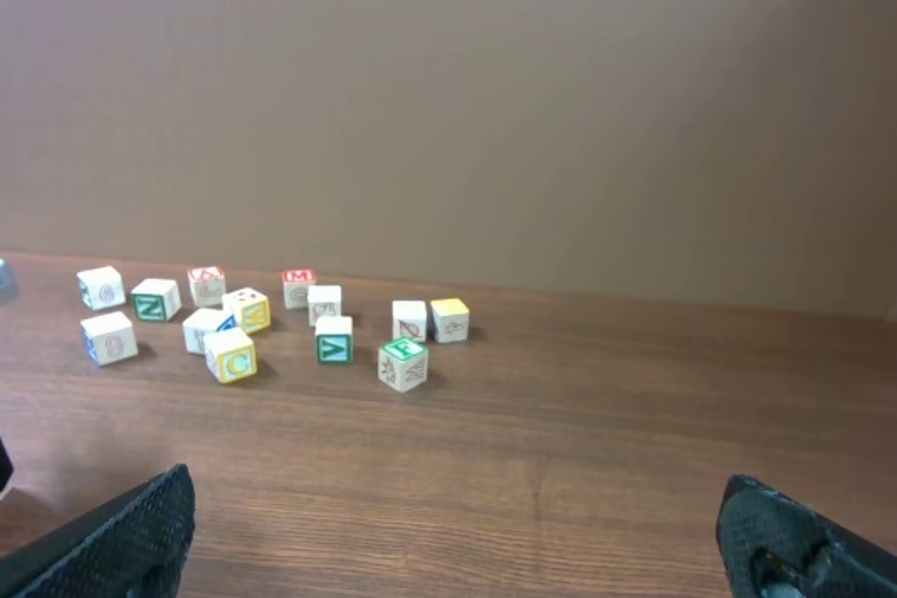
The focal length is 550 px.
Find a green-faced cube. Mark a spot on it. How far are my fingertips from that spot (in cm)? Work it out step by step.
Where the fingertips would meet: pixel (455, 501), depth ≈ 9.5 cm
Green-faced cube: pixel (403, 353), depth ≈ 43.4 cm
Ahead = object depth - fingertip depth = 43.4 - 9.5 = 33.9 cm
Right of the fingertips ≈ -4.1 cm
Down from the fingertips ≈ 0.7 cm
Distance = √(ahead² + right² + down²) = √(33.9² + (-4.1)² + 0.7²) = 34.2 cm
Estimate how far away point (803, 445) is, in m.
0.42
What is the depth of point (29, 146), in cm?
58.3
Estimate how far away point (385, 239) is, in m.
0.62
